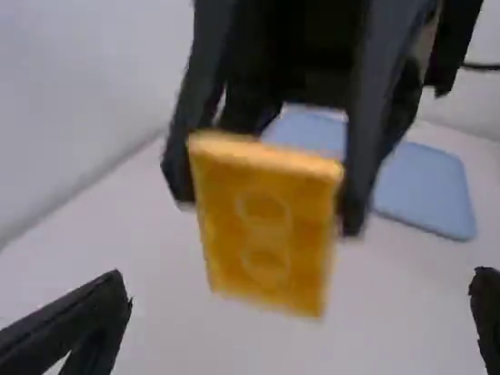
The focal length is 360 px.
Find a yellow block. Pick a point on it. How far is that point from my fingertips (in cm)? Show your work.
Where the fingertips would meet: pixel (300, 289), depth ≈ 9.5 cm
Yellow block: pixel (265, 225), depth ≈ 7.7 cm
Ahead = object depth - fingertip depth = 7.7 - 9.5 = -1.8 cm
Right of the fingertips ≈ -0.8 cm
Down from the fingertips ≈ -2.0 cm
Distance = √(ahead² + right² + down²) = √((-1.8)² + (-0.8)² + (-2.0)²) = 2.8 cm
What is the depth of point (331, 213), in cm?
7.1
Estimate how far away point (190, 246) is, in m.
0.433
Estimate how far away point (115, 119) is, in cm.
52.5
